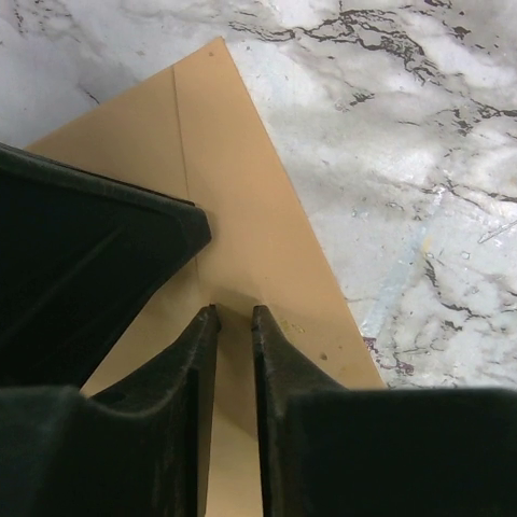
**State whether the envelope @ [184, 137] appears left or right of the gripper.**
left

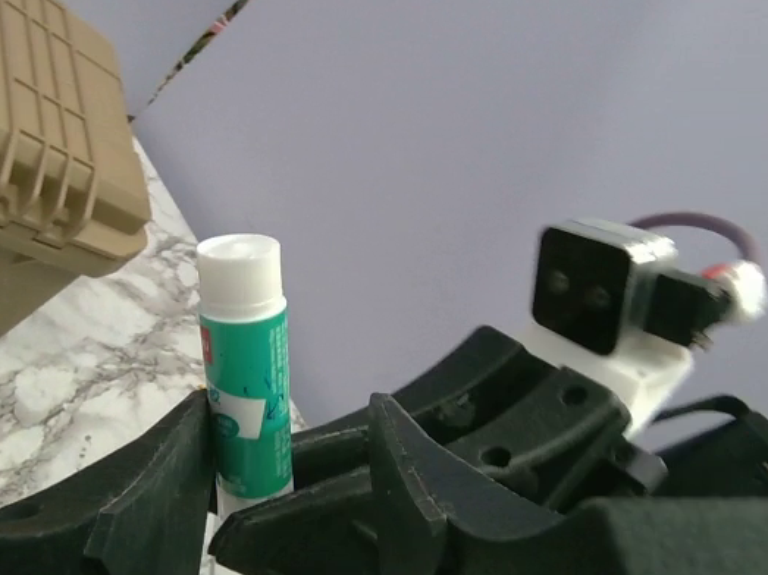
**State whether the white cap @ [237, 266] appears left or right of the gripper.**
left

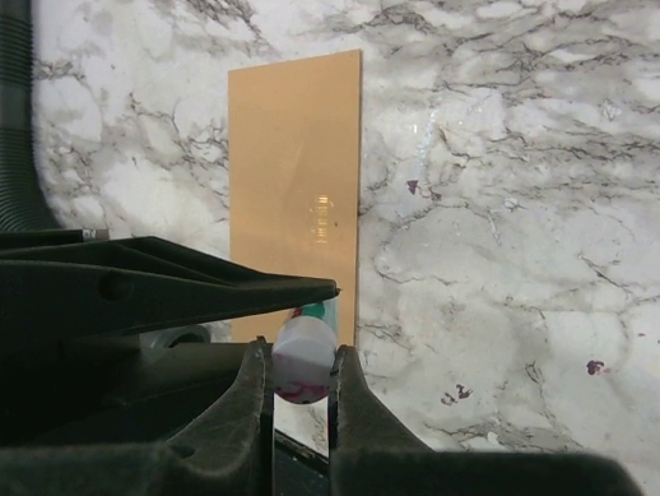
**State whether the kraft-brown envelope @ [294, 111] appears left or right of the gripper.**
left

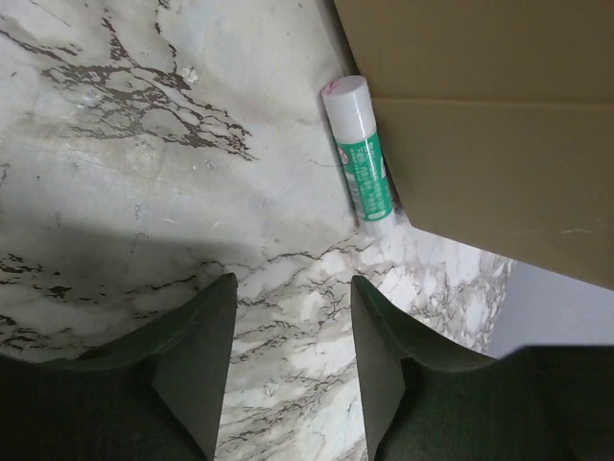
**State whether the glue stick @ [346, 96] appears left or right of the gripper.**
right

